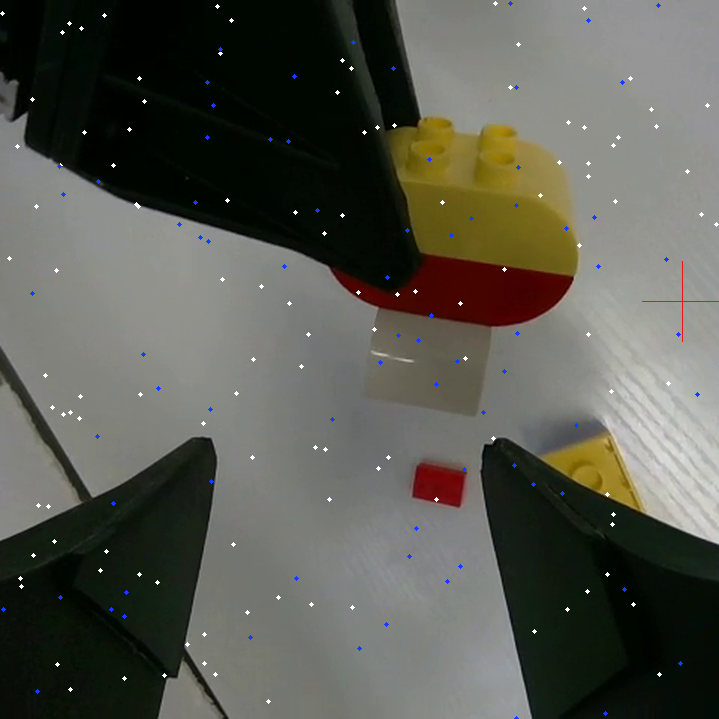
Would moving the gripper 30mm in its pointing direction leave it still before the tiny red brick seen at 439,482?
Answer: Yes.
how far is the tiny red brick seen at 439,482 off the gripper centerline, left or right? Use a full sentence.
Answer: To line the gripper up with the tiny red brick seen at 439,482, it needs to move 42mm to the right.
